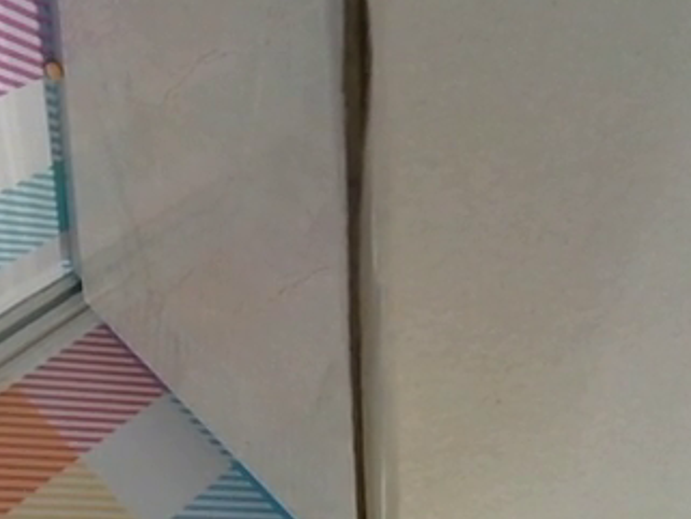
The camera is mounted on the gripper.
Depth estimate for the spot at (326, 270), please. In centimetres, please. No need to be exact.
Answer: 41 centimetres.
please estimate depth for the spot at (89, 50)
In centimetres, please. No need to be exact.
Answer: 45 centimetres.
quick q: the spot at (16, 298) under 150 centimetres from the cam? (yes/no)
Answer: Yes.
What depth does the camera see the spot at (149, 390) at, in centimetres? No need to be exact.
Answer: 72 centimetres.
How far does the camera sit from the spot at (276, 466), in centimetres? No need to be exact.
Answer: 59 centimetres.
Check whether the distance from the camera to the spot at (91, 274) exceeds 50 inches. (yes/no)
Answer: No.
